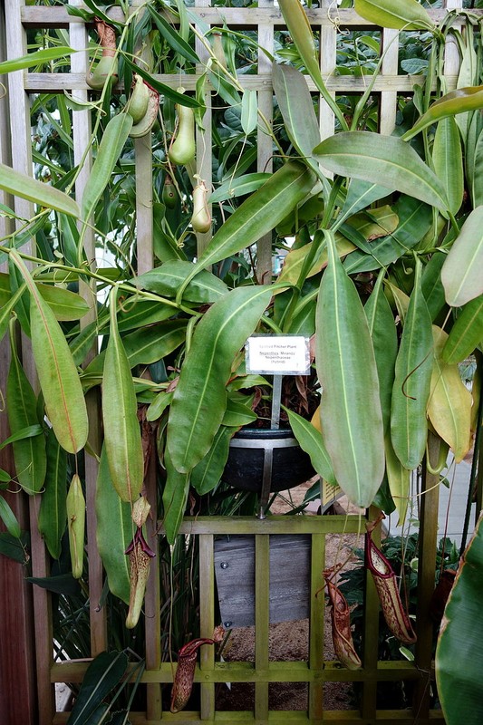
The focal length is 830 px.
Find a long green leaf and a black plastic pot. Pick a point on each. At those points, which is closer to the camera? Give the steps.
Long green leaf: at (348, 384), depth: about 155.1 cm
Black plastic pot: at (255, 457), depth: about 179.0 cm
Compare the depths: 155.1 < 179.0
Answer: long green leaf
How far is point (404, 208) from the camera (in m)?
1.870
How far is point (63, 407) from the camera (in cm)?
161.8
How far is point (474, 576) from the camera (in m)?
1.540
